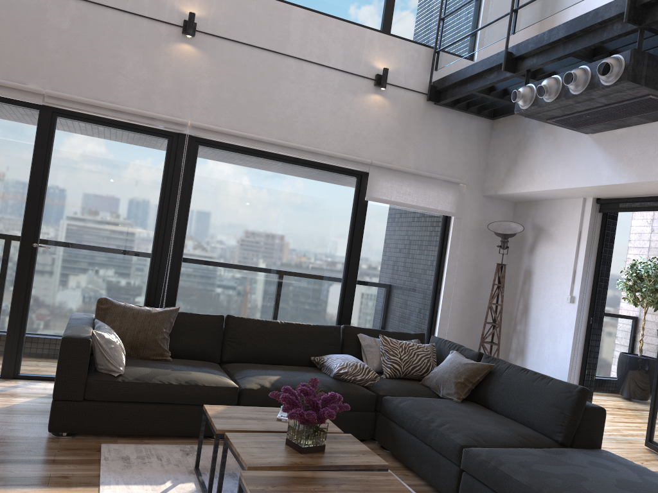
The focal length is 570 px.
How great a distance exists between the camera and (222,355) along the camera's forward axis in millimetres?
4229

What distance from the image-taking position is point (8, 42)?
4080 mm

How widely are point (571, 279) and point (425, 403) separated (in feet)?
6.65

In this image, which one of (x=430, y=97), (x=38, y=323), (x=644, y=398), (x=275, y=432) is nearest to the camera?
(x=275, y=432)

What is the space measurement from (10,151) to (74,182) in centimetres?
47

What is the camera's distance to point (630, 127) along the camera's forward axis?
4079 mm

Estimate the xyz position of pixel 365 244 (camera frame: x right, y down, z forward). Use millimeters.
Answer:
(335, -102, 5258)

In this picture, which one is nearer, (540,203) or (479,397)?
(479,397)

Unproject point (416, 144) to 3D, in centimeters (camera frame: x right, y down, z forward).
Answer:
(81, -104, 531)

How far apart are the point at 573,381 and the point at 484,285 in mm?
1246

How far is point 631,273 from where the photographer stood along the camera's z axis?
746 cm

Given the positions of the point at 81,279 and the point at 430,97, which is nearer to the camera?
the point at 81,279

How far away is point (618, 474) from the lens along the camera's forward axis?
2777 mm

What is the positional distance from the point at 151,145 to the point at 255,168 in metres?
0.86

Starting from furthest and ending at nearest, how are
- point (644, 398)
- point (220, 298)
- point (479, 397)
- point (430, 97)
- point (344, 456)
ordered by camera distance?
1. point (644, 398)
2. point (430, 97)
3. point (220, 298)
4. point (479, 397)
5. point (344, 456)

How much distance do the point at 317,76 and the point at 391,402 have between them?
2827mm

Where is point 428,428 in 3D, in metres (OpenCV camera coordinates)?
(0.58, 1.01, 3.32)

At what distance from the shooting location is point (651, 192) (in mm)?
4239

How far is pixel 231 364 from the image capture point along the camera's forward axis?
4.18 m

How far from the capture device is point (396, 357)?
436 centimetres

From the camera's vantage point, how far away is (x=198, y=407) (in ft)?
11.4

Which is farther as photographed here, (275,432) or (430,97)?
(430,97)

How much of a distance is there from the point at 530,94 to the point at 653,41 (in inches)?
30.7
